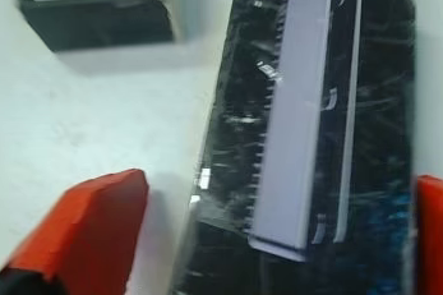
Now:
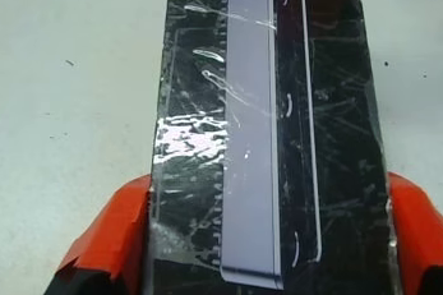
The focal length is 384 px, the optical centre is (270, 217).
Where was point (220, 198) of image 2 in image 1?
moved
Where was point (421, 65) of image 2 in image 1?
out of view
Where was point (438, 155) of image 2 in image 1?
out of view
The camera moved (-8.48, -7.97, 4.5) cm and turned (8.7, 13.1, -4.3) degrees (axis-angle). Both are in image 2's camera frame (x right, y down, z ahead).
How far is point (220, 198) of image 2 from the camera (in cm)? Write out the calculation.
In image 1: it moved, so can't triangulate
Depth ~ 10.1 cm
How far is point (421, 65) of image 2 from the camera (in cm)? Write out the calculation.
In image 1: out of view, so can't triangulate
Depth ~ 15.4 cm
